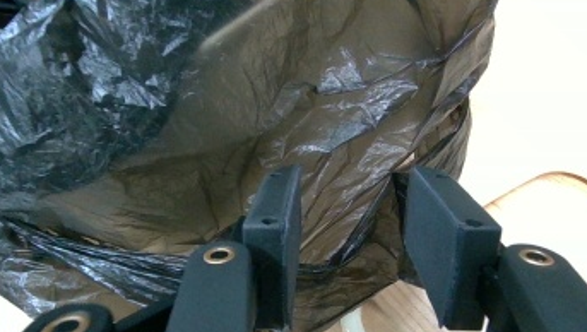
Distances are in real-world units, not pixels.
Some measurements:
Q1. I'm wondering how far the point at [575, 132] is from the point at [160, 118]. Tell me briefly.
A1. Somewhere around 230 mm.

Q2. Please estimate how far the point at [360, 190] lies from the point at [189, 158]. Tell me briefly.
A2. I'd say 55 mm.

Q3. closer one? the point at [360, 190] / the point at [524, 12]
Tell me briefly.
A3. The point at [360, 190] is nearer the lens.

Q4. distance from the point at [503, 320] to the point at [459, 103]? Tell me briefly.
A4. Close to 94 mm.

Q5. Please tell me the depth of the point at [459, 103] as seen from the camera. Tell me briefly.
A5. It's roughly 137 mm from the lens.

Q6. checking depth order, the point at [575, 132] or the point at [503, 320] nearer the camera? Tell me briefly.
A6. The point at [503, 320] is nearer the lens.

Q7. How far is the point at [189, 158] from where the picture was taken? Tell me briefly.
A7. Somewhere near 104 mm.

